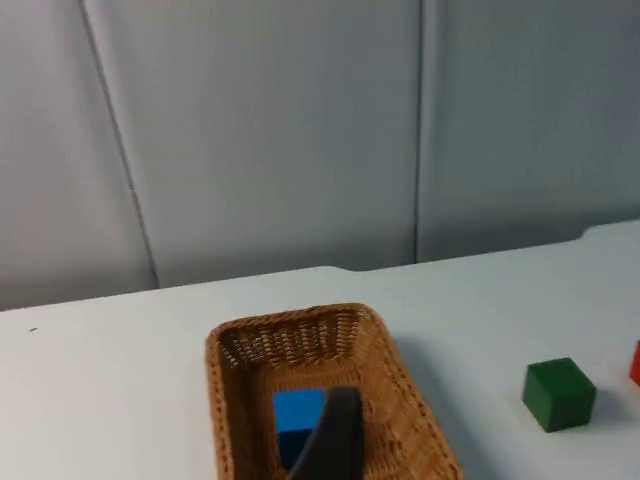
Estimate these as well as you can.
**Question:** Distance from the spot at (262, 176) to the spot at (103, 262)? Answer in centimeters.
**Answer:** 26.5 centimeters or so.

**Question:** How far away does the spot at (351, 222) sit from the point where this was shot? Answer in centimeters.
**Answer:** The camera is 92.6 centimeters from the spot at (351, 222).

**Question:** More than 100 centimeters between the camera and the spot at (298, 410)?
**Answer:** nope

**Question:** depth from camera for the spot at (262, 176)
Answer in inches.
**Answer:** Estimated at 33.9 inches.

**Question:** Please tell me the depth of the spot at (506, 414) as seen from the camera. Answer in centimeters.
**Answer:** Roughly 64.8 centimeters from the viewpoint.

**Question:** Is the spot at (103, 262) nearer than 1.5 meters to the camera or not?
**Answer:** yep

